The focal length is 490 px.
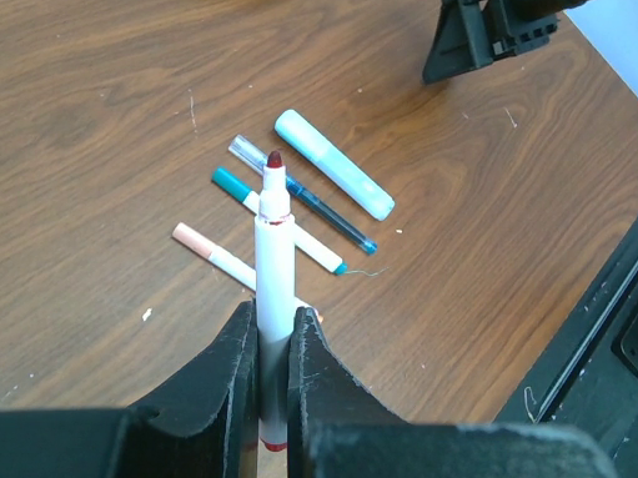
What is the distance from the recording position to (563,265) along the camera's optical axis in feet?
1.56

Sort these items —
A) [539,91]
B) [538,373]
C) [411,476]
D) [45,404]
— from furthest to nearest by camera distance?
[539,91], [538,373], [45,404], [411,476]

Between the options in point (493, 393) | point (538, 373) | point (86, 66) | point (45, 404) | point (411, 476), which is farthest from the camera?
point (538, 373)

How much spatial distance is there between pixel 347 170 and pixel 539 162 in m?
0.24

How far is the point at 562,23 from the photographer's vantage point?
2.062ft

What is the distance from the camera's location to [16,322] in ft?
0.93

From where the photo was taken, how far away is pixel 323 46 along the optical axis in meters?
0.45

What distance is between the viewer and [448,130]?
1.570 ft

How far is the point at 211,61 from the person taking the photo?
1.313 ft

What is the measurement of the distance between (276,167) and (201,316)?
24.5 centimetres

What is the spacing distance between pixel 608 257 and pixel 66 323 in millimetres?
502

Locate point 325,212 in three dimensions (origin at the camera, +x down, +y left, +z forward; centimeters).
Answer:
(-2.1, -0.5, 38.4)

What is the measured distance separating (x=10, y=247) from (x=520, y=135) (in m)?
0.47

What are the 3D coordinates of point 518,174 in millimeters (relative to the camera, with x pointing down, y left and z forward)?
(-66, -202, 496)

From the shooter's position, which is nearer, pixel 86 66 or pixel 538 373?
pixel 86 66

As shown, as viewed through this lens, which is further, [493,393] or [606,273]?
[606,273]

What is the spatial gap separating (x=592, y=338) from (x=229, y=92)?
40.1 cm

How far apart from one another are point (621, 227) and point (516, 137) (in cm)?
15.2

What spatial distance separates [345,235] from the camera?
0.39 meters

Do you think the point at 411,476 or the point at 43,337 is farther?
the point at 43,337

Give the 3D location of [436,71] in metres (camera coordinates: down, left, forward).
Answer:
(-0.155, -0.108, 0.450)

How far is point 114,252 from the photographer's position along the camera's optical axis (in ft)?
1.05

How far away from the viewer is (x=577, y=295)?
46.9 centimetres
